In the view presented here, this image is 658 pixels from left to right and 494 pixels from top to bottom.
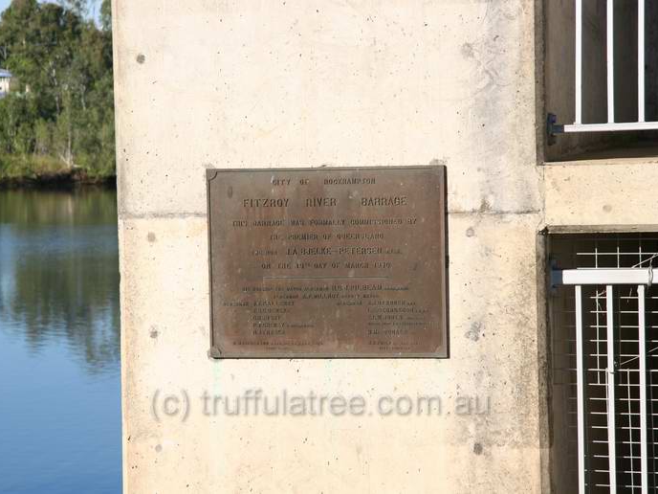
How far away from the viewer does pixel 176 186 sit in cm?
552

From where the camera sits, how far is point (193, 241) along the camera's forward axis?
18.1 feet

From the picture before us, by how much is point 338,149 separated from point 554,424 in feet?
5.32

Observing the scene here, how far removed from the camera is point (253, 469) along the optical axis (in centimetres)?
553

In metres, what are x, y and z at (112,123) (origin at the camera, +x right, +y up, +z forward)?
(-12.90, 7.32, 71.03)

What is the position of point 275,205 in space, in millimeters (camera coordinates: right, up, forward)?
(-242, 190, 5440)

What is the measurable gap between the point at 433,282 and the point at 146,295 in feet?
4.34

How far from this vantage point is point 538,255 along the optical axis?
210 inches

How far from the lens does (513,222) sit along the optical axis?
5.34 m

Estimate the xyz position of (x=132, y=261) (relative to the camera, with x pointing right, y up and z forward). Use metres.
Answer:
(-0.91, -0.07, 5.52)

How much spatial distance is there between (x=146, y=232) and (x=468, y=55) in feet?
5.48

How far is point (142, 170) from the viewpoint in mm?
5533

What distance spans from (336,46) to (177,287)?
1.32 m

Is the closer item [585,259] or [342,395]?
[342,395]

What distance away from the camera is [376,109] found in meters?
5.40

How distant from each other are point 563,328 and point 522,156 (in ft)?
3.54

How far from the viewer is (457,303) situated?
5.39 meters

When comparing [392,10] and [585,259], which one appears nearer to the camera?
[392,10]

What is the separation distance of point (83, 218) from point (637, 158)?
126ft

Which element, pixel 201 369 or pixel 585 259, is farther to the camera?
pixel 585 259

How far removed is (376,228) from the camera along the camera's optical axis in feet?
17.7
